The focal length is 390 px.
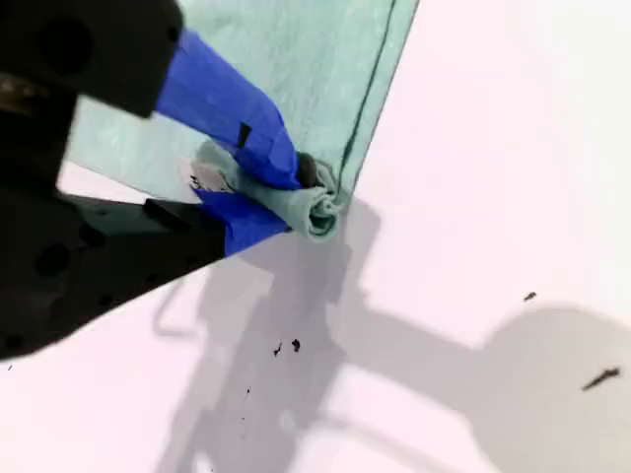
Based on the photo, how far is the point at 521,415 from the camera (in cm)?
7.5

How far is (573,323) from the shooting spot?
0.07 m

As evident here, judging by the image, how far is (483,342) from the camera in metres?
0.08

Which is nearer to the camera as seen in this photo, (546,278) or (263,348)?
(546,278)

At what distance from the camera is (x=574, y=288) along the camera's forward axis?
0.07 metres

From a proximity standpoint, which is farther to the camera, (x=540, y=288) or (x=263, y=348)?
(x=263, y=348)

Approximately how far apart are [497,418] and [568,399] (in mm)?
14

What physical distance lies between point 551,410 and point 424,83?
7.3 centimetres

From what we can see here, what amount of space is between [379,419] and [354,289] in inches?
1.26

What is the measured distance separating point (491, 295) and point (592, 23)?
5.3 centimetres

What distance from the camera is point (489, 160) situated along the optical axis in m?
0.08

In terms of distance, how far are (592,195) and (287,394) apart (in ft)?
0.29

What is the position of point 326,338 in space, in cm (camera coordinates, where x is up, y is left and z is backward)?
(-2.6, -0.2, -10.3)

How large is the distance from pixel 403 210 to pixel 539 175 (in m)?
0.03

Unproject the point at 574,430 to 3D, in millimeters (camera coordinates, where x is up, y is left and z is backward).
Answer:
(-34, -47, -70)

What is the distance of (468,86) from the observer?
8.2 centimetres

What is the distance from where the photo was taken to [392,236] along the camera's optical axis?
92 mm

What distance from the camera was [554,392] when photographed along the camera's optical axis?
72mm

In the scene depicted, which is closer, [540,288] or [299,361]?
[540,288]

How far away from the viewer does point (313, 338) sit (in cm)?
10.6

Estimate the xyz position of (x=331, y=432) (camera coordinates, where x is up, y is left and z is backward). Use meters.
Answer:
(-0.050, -0.004, -0.102)
